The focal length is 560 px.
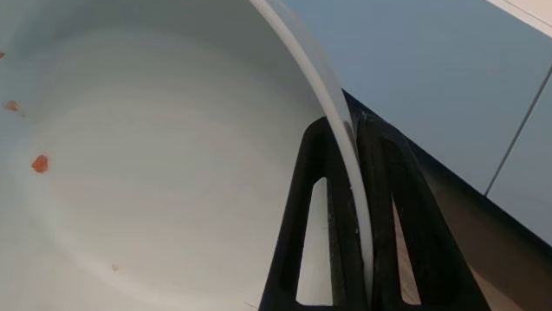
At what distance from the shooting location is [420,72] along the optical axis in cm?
84.6

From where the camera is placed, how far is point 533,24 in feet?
2.157

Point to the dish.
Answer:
(55,165)

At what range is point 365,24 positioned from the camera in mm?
887

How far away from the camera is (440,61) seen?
80.0 centimetres

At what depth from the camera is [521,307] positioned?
0.872 meters

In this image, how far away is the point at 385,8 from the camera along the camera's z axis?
0.833 metres
